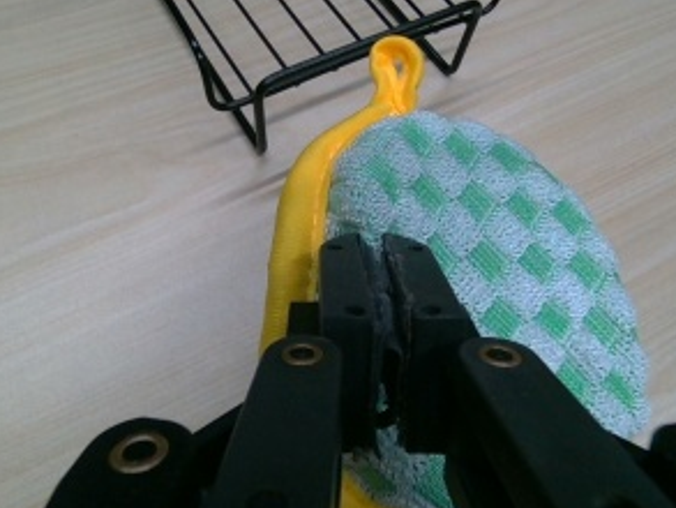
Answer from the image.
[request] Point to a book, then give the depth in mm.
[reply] I can't spot any book.
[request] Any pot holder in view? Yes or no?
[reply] yes
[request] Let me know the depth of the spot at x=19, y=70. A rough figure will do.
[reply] Around 231 millimetres.
